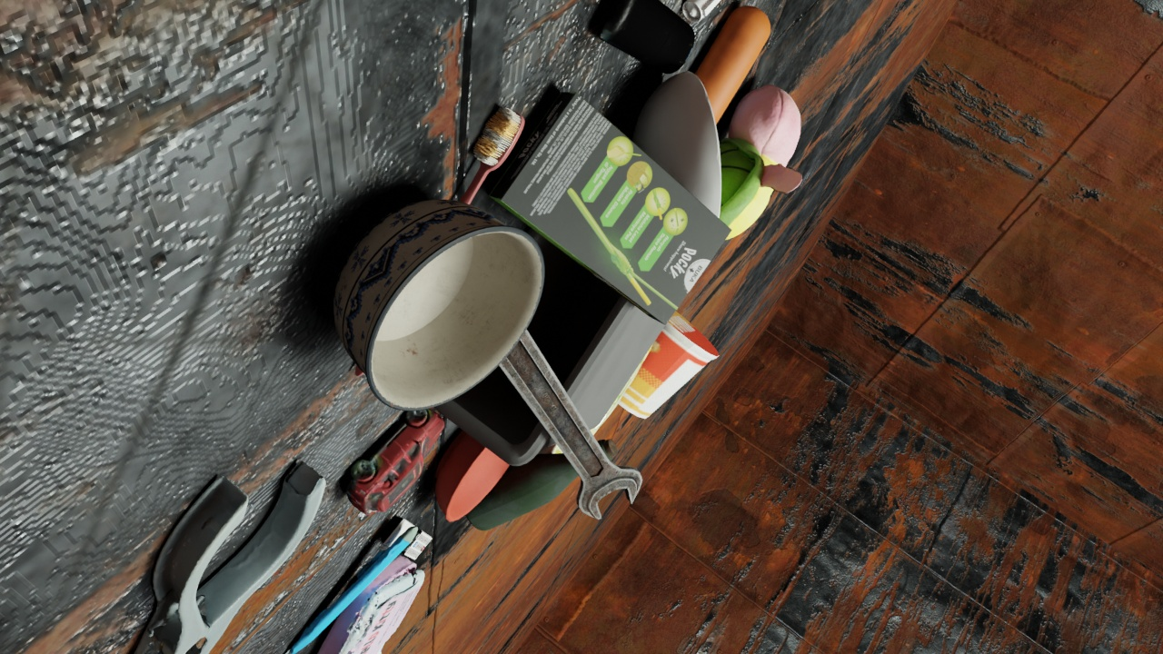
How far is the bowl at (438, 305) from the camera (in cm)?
44.9
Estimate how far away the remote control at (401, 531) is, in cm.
79.8
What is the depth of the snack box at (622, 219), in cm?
54.8
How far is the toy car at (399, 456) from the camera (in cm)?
62.1
